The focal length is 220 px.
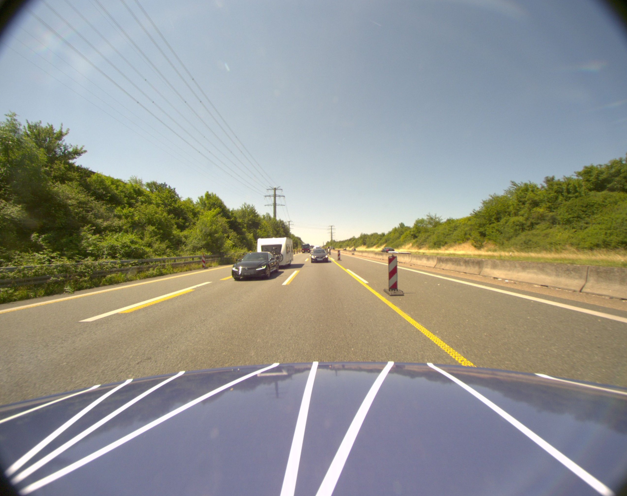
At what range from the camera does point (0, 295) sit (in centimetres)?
780

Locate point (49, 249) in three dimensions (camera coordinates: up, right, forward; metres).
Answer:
(-0.10, -13.81, 11.79)

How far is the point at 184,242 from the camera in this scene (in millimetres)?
23893

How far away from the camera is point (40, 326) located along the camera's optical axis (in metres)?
5.38

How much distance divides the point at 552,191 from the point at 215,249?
152ft

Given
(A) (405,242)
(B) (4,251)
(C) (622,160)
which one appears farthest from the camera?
(A) (405,242)

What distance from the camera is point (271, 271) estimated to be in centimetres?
1289

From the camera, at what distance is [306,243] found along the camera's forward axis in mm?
73418

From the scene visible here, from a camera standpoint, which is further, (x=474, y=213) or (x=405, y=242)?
(x=405, y=242)

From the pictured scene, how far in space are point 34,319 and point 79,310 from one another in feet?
3.19

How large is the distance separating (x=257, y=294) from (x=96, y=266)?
8.90 m

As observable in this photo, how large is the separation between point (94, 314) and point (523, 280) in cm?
1415

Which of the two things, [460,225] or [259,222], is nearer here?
[460,225]

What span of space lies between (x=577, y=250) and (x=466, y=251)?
17.0m

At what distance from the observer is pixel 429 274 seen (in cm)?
1226

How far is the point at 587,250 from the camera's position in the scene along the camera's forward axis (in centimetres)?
2338

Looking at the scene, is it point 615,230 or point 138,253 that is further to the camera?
point 615,230

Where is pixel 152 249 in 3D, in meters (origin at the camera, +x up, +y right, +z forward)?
(-0.17, -12.77, 17.85)

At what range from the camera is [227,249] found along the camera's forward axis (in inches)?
1261

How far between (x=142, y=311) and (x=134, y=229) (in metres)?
17.7

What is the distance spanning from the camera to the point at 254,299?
7.47 m

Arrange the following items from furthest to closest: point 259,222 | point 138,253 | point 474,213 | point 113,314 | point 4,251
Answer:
point 259,222, point 474,213, point 138,253, point 4,251, point 113,314

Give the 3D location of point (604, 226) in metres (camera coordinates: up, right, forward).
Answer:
(2.26, 30.54, 23.04)
